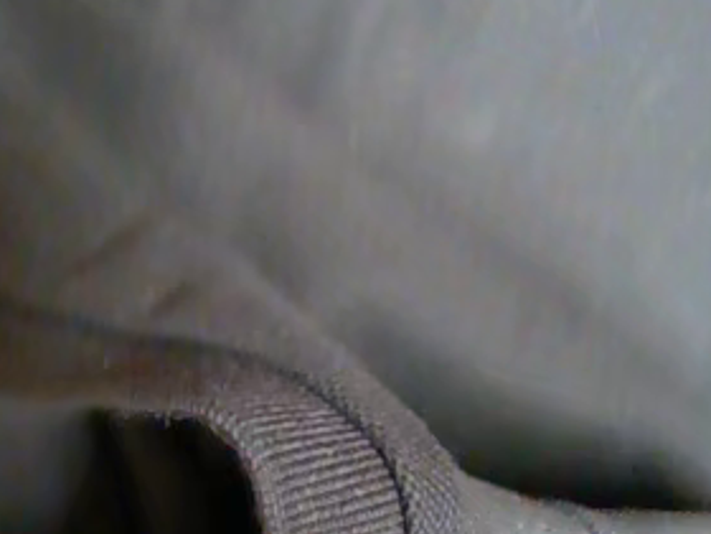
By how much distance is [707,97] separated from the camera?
0.231 m

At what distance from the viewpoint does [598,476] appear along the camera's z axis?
0.800 feet

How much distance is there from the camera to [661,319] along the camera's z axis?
9.44 inches

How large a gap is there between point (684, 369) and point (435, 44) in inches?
4.69

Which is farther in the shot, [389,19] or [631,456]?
[631,456]

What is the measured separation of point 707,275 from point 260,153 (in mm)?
131

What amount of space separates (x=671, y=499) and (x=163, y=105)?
0.613 ft

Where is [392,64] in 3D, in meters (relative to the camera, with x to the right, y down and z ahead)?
(0.008, -0.047, 0.202)

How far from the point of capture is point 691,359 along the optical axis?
0.805 ft

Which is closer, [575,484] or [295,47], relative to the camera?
[295,47]

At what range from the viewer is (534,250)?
22.6 centimetres

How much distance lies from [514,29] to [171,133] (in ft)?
0.288

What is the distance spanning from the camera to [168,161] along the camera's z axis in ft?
0.613

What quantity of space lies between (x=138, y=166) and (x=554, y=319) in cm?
11.9

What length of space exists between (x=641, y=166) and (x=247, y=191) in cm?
10.6

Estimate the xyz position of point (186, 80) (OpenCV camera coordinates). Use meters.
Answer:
(-0.038, -0.041, 0.185)

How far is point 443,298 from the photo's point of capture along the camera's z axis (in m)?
0.219

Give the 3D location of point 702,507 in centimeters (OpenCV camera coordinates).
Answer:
(10.5, 7.3, 25.6)

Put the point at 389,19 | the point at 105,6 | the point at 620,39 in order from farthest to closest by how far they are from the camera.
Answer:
the point at 620,39
the point at 389,19
the point at 105,6

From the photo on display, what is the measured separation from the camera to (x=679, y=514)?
0.822 ft

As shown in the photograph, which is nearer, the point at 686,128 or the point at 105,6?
the point at 105,6

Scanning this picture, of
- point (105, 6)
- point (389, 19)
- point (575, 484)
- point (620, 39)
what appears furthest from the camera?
point (575, 484)

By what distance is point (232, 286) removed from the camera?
0.191 metres
